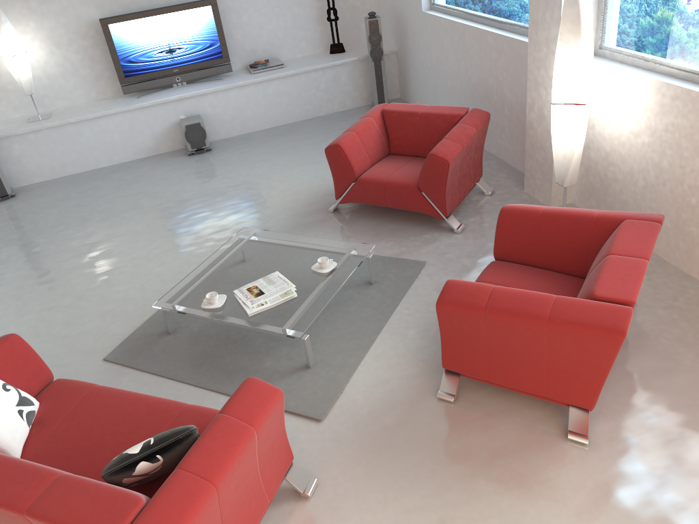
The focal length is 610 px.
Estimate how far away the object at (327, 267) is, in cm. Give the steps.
Endpoints: (330, 258), (318, 272)
Real span: about 12.5 cm
Span in the image = sqrt((330 - 318)^2 + (272 - 258)^2) = 18 px
Depth = focal length * real span / span in the image = 610 * 12.5 / 18 = 423.6 cm
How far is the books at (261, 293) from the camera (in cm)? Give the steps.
Endpoints: (240, 304), (291, 282)
Real span: about 36.3 cm
Span in the image = sqrt((291 - 240)^2 + (304 - 282)^2) = 56 px
Depth = focal length * real span / span in the image = 610 * 36.3 / 56 = 395.4 cm
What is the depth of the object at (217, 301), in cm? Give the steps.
Endpoints: (203, 300), (226, 300)
Real span: about 15.1 cm
Span in the image = 226 - 203 = 23 px
Depth = focal length * real span / span in the image = 610 * 15.1 / 23 = 400.5 cm
